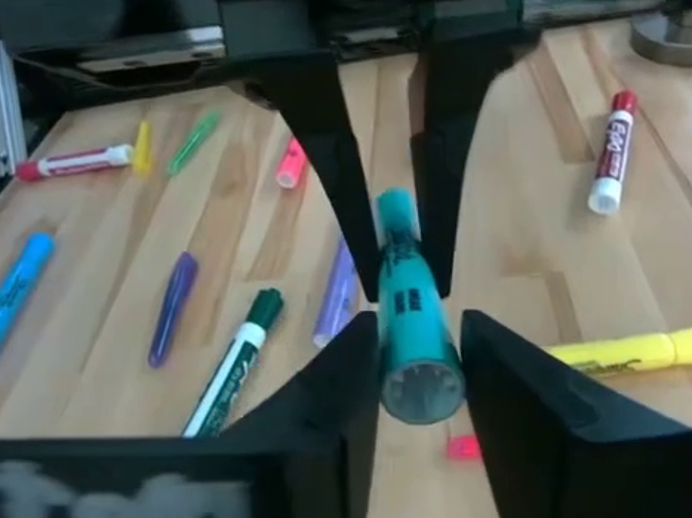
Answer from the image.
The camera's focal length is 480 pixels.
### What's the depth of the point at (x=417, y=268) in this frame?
about 13.1 cm

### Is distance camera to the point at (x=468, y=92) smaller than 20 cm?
yes

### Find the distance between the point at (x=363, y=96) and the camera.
about 45.6 cm

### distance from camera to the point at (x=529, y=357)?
about 8.0 cm

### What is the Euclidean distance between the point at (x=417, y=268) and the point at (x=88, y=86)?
about 56.1 cm

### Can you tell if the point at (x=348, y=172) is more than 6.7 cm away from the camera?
yes

